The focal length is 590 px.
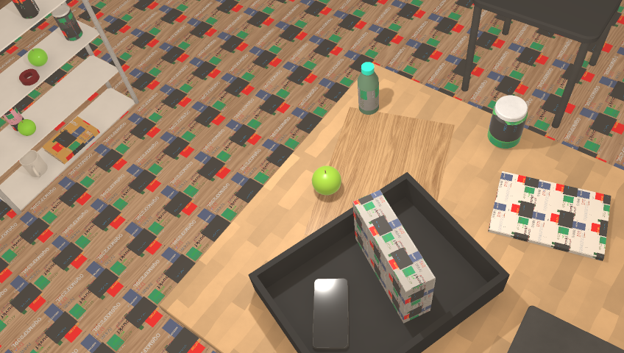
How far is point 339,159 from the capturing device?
139.9 cm

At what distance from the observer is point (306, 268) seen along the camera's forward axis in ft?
4.081

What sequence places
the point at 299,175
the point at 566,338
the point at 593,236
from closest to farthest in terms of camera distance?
the point at 566,338, the point at 593,236, the point at 299,175

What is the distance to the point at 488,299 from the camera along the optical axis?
3.777 feet

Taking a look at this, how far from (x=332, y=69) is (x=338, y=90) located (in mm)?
129

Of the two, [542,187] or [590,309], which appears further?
[542,187]

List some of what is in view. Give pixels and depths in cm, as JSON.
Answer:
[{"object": "book", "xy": [551, 215], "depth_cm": 125.0}, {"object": "box", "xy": [393, 257], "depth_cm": 107.3}, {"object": "phone", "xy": [330, 314], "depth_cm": 117.3}, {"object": "bottle", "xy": [368, 89], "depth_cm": 139.4}]

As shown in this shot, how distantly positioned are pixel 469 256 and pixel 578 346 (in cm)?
25.0

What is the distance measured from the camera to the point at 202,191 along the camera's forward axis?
7.452 ft

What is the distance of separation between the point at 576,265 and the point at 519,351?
22.9 cm

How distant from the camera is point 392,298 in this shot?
1.161 meters

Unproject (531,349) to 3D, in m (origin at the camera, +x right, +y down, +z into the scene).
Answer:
(0.405, 0.319, 1.096)

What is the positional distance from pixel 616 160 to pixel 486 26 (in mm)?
830

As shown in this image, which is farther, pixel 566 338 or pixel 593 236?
pixel 593 236

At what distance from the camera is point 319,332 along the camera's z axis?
45.47 inches

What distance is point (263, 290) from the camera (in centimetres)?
114.7

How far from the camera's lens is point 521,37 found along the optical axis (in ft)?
8.428

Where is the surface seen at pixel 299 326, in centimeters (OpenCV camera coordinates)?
(-2.5, 29.7, 117.4)
